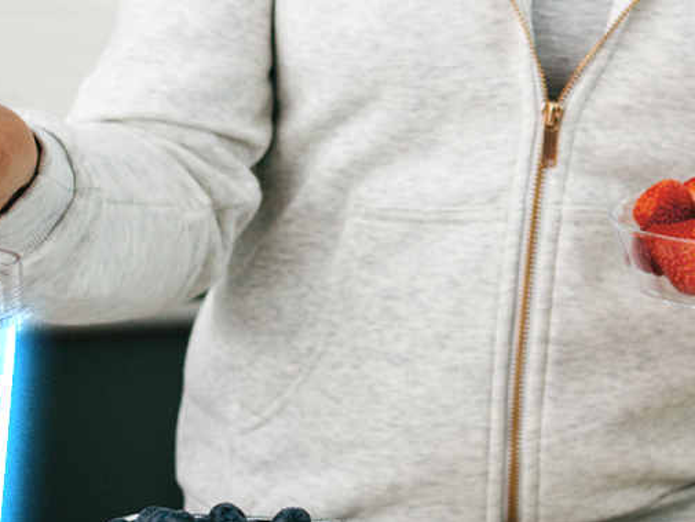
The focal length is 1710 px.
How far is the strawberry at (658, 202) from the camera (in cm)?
111.5
